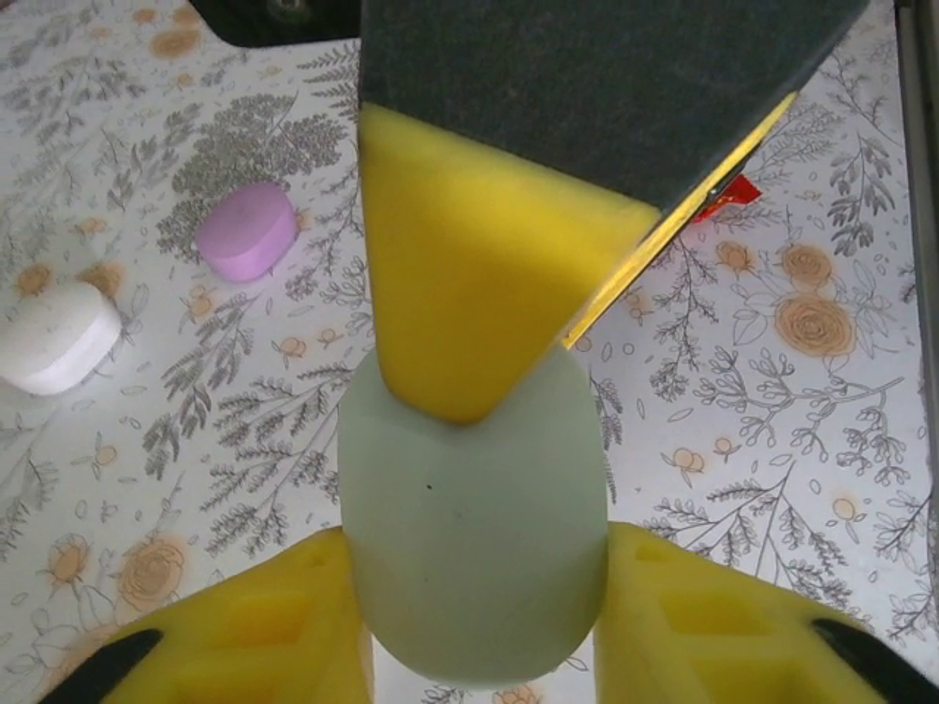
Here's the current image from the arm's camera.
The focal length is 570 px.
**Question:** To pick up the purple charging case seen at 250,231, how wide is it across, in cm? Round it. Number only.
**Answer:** 6

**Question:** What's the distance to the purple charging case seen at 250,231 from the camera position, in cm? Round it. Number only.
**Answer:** 31

